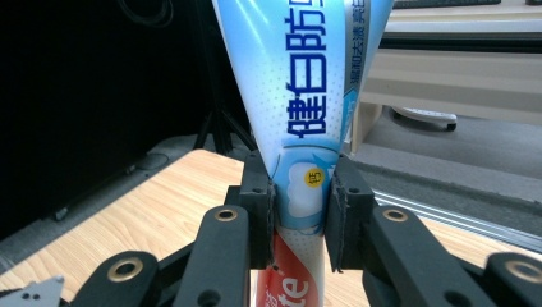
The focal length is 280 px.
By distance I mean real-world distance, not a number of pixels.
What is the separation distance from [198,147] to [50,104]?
28.74 inches

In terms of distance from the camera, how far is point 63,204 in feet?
4.576

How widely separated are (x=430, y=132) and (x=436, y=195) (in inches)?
23.85

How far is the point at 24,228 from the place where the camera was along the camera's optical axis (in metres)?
1.414

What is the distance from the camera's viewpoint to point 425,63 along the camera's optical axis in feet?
3.996

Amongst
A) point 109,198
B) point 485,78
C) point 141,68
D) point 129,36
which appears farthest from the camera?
point 109,198

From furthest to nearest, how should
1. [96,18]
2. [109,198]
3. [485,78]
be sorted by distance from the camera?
[109,198], [96,18], [485,78]

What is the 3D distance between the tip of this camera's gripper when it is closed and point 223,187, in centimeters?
42.6

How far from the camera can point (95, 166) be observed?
1.460 m

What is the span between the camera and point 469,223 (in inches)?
44.20

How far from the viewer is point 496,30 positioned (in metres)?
0.899

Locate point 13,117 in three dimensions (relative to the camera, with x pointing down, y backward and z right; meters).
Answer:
(-0.145, -1.108, -1.032)

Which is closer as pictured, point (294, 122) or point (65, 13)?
point (294, 122)

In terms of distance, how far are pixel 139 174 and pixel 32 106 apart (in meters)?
0.702

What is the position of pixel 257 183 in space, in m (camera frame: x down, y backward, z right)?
(0.009, -0.080, -0.004)

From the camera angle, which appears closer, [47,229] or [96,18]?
[96,18]

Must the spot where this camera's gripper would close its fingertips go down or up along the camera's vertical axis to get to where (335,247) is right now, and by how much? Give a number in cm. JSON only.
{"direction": "down", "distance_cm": 2.1}

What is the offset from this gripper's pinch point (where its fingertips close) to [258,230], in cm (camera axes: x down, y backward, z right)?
(1.5, 3.4, -1.2)

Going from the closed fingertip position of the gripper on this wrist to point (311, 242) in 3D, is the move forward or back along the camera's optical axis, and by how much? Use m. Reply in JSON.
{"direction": "back", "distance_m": 0.024}

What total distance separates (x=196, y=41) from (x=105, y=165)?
2.710 ft

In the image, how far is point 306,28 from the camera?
68mm

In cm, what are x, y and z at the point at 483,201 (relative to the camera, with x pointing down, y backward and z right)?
(21.3, -121.6, 94.1)

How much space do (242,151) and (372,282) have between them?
178.3cm

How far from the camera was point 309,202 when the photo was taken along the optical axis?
0.083 metres

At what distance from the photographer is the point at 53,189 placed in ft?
4.371

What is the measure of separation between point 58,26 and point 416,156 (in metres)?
1.802

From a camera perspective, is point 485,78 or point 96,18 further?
point 96,18
